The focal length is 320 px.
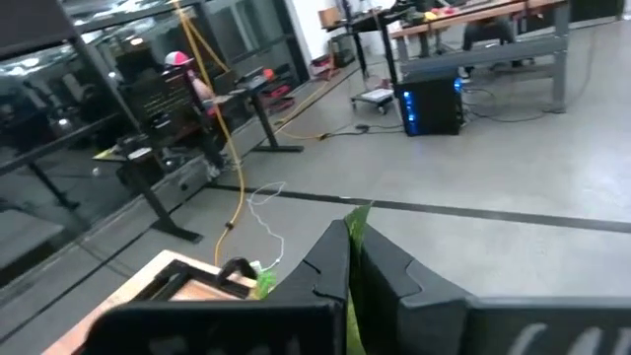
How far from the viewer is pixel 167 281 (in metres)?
0.68

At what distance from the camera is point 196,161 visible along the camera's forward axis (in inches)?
123.23

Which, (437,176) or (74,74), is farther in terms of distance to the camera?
(74,74)

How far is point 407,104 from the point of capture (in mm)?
2682

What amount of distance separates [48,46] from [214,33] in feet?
5.55

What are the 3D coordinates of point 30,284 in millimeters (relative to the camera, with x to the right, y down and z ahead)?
(-2267, 838, 2459)

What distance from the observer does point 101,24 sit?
9.811 ft

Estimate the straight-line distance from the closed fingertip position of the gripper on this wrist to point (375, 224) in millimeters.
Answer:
1868

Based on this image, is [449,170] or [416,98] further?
[416,98]

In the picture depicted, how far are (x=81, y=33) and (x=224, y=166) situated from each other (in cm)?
174.4

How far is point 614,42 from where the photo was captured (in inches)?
123.08

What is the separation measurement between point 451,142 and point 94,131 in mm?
3211

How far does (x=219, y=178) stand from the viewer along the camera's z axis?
3.13 meters

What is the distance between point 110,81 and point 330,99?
2526mm

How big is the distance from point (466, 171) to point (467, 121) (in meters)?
0.77

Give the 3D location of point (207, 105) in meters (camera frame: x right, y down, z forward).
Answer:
(-0.852, -0.535, 2.380)

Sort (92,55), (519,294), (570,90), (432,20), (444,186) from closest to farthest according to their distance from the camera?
(519,294), (444,186), (432,20), (570,90), (92,55)

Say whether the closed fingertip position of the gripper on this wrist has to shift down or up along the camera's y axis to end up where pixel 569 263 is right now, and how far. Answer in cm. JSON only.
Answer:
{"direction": "down", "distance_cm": 35.6}

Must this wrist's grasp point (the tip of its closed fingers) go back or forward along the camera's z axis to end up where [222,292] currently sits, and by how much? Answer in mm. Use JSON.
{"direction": "forward", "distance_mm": 513}

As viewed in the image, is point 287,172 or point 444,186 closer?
point 444,186

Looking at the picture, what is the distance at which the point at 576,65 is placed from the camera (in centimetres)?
295.3

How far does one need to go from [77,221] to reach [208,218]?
1413 millimetres

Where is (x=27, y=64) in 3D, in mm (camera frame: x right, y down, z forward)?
(-2468, -937, 2651)

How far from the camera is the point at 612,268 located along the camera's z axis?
1288mm

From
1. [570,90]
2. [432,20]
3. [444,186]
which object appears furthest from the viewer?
[570,90]

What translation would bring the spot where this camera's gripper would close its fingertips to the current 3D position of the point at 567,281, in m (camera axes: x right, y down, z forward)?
(0.993, 0.411, 1.184)

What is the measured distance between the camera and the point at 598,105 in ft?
7.62
